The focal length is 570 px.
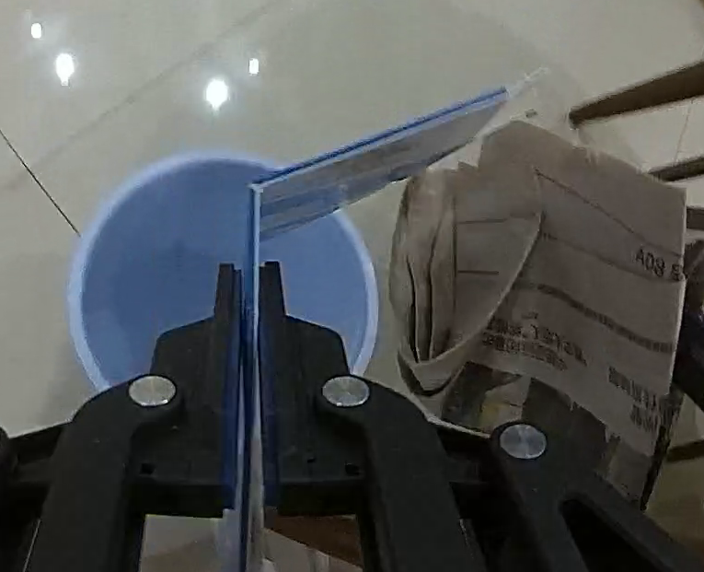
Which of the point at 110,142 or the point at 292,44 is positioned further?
the point at 292,44

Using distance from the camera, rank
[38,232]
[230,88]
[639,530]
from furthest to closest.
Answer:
1. [230,88]
2. [38,232]
3. [639,530]

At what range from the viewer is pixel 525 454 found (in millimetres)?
75

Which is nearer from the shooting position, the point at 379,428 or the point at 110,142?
the point at 379,428

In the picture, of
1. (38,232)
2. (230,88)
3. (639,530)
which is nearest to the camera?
(639,530)

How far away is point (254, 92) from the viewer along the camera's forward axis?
0.732 metres

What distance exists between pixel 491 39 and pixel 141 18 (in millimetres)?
621

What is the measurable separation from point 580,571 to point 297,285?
1.517 feet

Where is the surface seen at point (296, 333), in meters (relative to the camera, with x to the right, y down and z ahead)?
(-0.010, 0.009, 0.102)

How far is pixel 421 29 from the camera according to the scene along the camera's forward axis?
0.881m

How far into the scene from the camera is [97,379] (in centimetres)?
36.8

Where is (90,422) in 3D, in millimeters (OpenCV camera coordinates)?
(-35, 21, 72)

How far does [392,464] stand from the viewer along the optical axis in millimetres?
72

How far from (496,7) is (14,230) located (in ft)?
3.010

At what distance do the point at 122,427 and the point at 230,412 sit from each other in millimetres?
17

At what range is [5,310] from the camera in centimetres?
55.9

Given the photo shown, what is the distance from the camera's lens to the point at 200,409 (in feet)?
0.274

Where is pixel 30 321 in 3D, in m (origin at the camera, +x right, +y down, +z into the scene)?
(-0.354, 0.056, 0.570)

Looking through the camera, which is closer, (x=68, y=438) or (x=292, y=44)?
(x=68, y=438)

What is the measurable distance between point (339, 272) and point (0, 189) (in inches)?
16.56

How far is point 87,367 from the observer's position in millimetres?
361

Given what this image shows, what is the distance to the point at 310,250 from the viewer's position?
490mm

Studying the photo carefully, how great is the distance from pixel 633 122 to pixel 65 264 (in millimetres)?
1109
